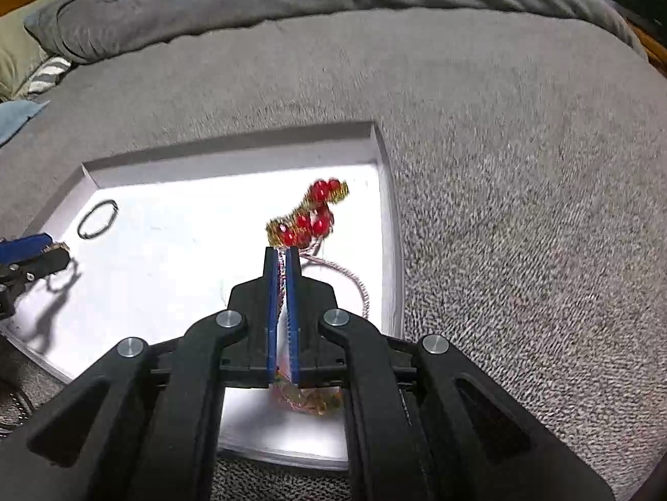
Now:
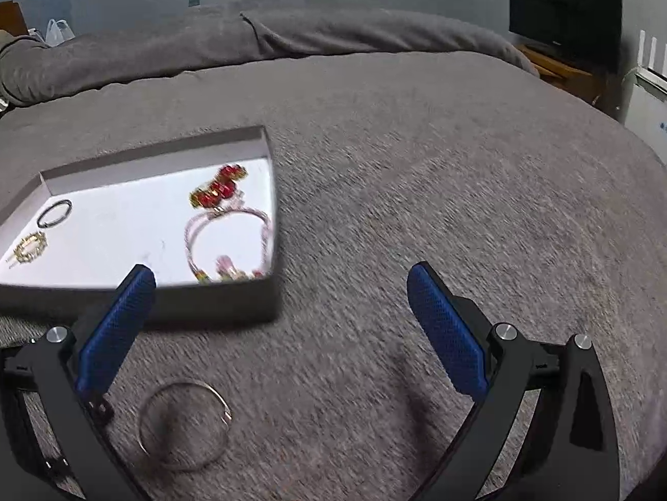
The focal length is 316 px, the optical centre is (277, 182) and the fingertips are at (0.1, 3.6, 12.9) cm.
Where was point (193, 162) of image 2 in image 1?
[275, 162]
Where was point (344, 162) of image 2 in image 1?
[483, 187]
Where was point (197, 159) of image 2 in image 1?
[280, 158]
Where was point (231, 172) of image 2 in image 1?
[326, 192]
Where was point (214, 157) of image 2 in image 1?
[304, 157]
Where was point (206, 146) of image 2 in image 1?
[294, 144]
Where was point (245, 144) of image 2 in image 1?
[347, 144]
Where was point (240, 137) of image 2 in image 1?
[341, 134]
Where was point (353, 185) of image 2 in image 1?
[495, 234]
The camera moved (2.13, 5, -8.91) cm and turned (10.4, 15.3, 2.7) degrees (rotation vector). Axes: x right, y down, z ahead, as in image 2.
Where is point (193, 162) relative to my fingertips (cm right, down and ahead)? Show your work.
In image 1: (275, 162)
Lens distortion: small
Without the rotation = (275, 162) rotated by (-10.4, -15.3, -2.7) degrees = (188, 222)
Parallax in y = 222 - 162 = 60 px
Pixels from centre = 222 - 182 = 40 px
Depth = (focal length * move down - pixels from centre * move ahead) / parallax = (316 * 5 - 40 * (-8.91)) / 60 = (1580 - (-356.4)) / 60 = 1936.4 / 60 = 32.3 cm
Right of the camera ≈ -8.9 cm
Down from the camera ≈ -2.1 cm
From the fingertips = (right, down, depth) - fingertips = (-8.9, -2.1, 32.3) - (0.1, 3.6, 12.9) = (-9.0, -5.7, 19.4) cm
Between the fingers? no
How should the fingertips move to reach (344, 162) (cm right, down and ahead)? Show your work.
In image 1: (483, 187)
Lens distortion: noticeable, but triangulation still works here
Without the rotation = (483, 187) rotated by (-10.4, -15.3, -2.7) degrees = (382, 234)
Parallax in y = 234 - 162 = 72 px
Pixels from centre = 234 - 182 = 52 px
Depth = (focal length * move down - pixels from centre * move ahead) / parallax = (316 * 5 - 52 * (-8.91)) / 72 = (1580 - (-463.32)) / 72 = 2043.32 / 72 = 28.4 cm
Right of the camera = (x - centre x) * depth / focal length = (344 - 277) * 28.4 / 316 = 6.0 cm
Down from the camera = (y - centre y) * depth / focal length = (162 - 182) * 28.4 / 316 = -1.8 cm
From the fingertips = (right, down, depth) - fingertips = (6.0, -1.8, 28.4) - (0.1, 3.6, 12.9) = (5.9, -5.4, 15.5) cm
Between the fingers? no
